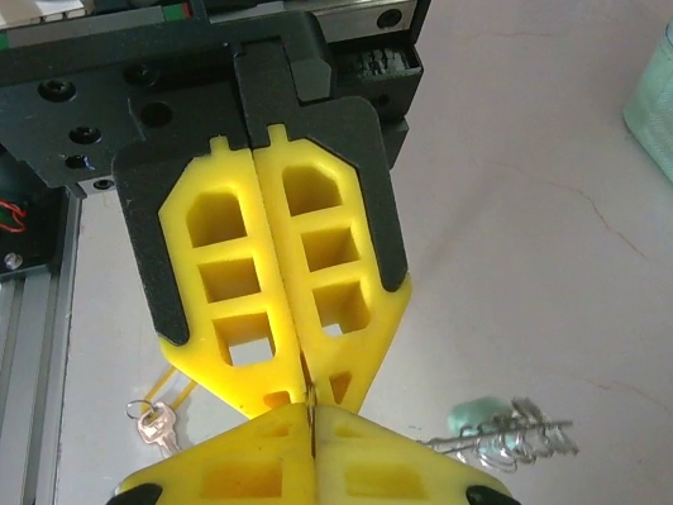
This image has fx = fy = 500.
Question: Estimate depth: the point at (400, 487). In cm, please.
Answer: 7.3 cm

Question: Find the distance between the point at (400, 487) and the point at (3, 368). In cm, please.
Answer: 37.9 cm

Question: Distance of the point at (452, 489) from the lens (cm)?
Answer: 6.4 cm

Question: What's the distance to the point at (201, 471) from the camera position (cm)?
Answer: 6.7 cm

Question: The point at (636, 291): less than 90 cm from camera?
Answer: yes

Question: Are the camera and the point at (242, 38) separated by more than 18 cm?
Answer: no

